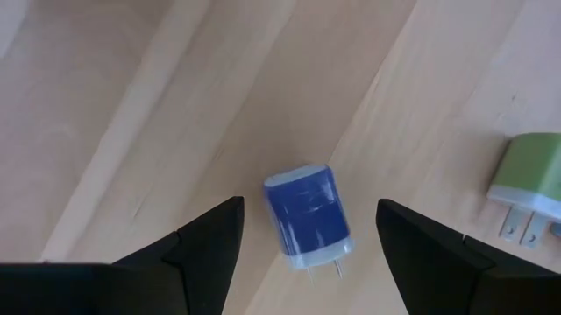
**If this photo were mirrored left-to-right, would the green charger at (529,182) then appear to the right of the small blue plug charger at (308,215)?
A. yes B. no**
B. no

**If a push sent the small blue plug charger at (308,215) sliding away from the green charger at (529,182), which direction would it head from the camera's viewpoint, right or left?
A. right B. left**
B. left

